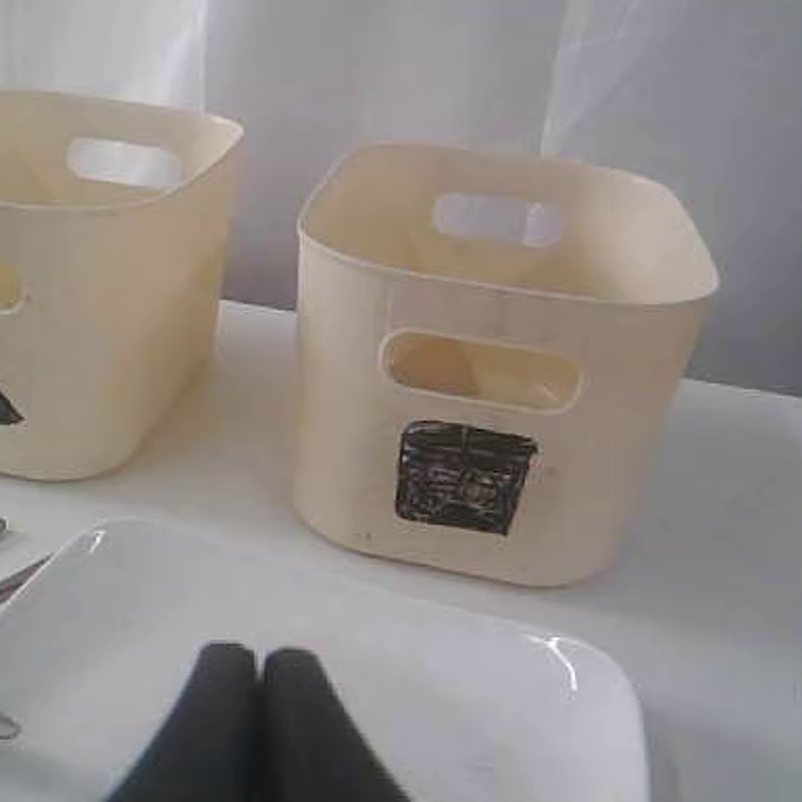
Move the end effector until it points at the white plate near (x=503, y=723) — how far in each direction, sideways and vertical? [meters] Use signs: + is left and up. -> [-0.091, -0.152]
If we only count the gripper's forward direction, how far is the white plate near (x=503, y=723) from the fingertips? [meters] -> 0.211
